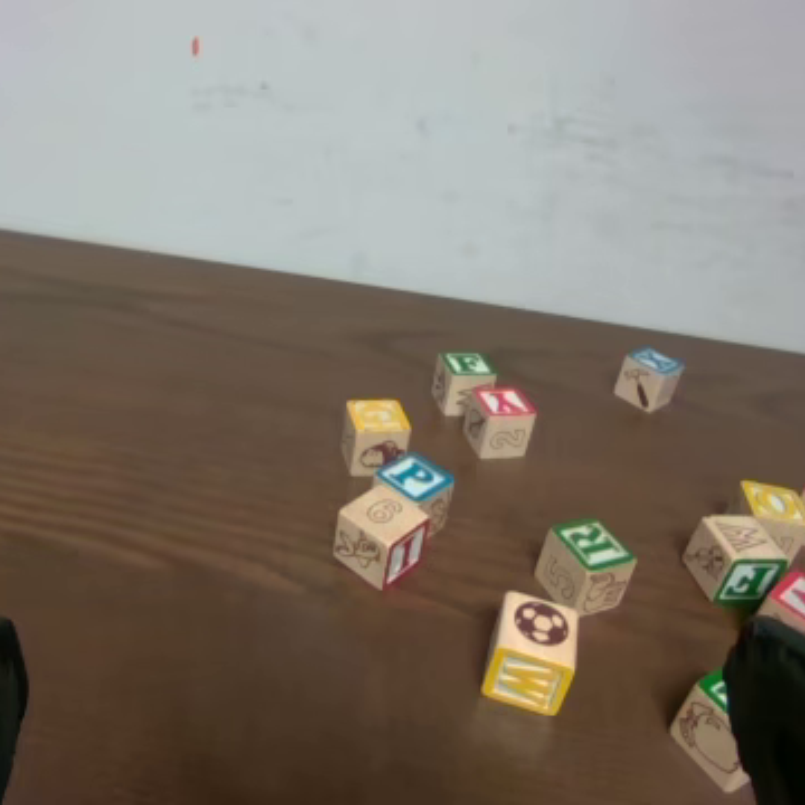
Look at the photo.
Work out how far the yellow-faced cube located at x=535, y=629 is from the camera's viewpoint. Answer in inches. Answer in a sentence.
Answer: The camera sees the yellow-faced cube located at x=535, y=629 at a depth of 11.0 inches.
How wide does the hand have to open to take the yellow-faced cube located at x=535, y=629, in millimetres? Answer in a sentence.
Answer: From the image, the width of the yellow-faced cube located at x=535, y=629 is estimated at 31 millimetres.
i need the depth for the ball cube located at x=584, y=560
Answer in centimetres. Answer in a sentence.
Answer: Measured from the camera, the ball cube located at x=584, y=560 is 31.6 centimetres away.
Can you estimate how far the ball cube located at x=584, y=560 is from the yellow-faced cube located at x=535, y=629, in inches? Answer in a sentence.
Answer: Measured in 3D, the distance from the yellow-faced cube located at x=535, y=629 to the ball cube located at x=584, y=560 is 2.0 inches.
